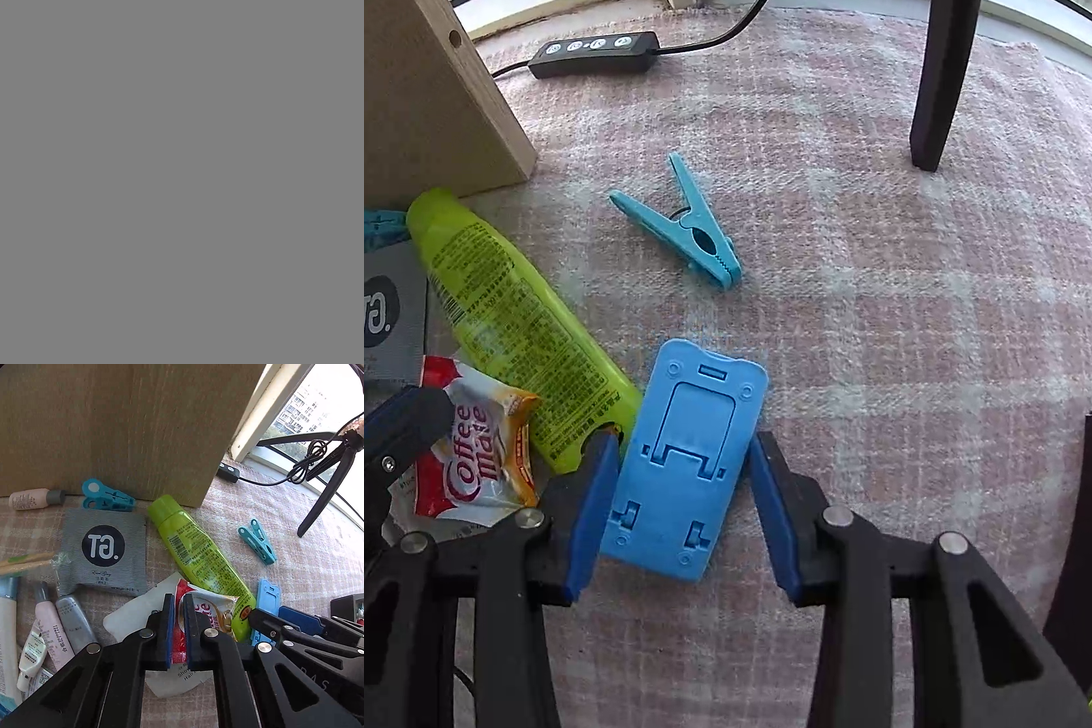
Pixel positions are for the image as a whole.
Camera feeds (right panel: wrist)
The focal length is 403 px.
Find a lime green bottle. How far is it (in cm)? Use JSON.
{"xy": [519, 328], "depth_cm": 13.7}
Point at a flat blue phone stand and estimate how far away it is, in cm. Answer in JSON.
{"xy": [688, 458], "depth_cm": 11.9}
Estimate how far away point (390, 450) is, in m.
0.10
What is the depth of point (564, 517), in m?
0.08
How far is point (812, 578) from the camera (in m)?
0.06
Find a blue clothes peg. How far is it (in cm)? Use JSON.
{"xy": [688, 232], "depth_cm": 12.9}
